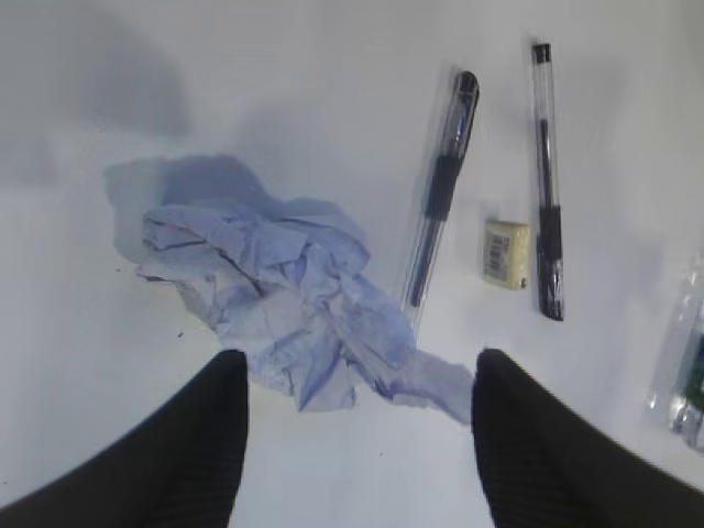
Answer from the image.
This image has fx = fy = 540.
Input: Distance the end effector must still advance to draw even with the crumpled waste paper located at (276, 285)?
Output: around 69 millimeters
Input: Forward distance along the gripper's pointing direction, fingertips to the eraser?
Output: around 147 millimeters
Input: How far should you strafe to line up with the eraser?
Output: right 72 millimeters
Input: How big is the sideways gap from the hand to the crumpled waste paper, and which way?
Output: left 29 millimeters
